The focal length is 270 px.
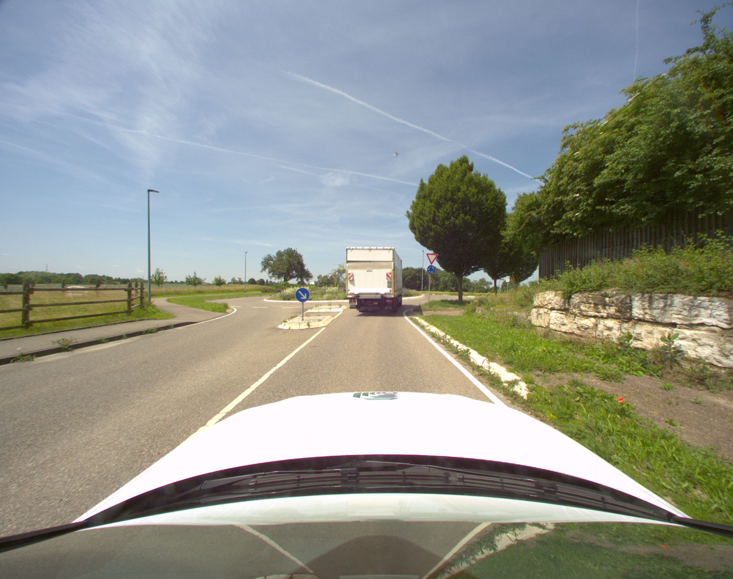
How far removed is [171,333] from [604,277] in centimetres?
1300

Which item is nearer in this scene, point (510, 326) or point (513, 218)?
point (510, 326)

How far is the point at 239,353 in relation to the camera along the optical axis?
6.55 m

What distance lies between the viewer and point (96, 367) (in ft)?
17.8

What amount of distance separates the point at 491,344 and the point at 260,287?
68.5 metres

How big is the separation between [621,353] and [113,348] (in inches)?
461

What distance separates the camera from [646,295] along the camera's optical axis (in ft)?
15.9

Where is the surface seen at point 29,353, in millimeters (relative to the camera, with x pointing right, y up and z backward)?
(-7764, -1481, -6230)

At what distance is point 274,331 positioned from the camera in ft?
32.3

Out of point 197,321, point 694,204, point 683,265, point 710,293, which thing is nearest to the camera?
point 710,293

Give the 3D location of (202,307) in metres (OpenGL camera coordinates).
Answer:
(-12.44, -1.43, -20.20)

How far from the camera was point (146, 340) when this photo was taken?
8444 mm

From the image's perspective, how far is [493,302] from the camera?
11.4 m

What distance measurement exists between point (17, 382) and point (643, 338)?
35.8 ft

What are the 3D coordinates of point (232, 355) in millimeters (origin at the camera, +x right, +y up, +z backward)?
(-3232, -1543, -6348)

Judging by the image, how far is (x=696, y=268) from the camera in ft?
14.2

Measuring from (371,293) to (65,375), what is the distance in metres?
10.8

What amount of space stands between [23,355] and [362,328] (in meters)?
8.51

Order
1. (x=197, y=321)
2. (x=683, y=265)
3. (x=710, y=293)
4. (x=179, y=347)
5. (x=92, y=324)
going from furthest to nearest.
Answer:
(x=197, y=321) > (x=92, y=324) > (x=179, y=347) > (x=683, y=265) > (x=710, y=293)

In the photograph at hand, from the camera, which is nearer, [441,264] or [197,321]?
[197,321]

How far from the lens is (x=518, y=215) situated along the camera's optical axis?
398 inches

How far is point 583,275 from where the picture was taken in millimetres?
6590

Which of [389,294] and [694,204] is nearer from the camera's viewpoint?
[694,204]
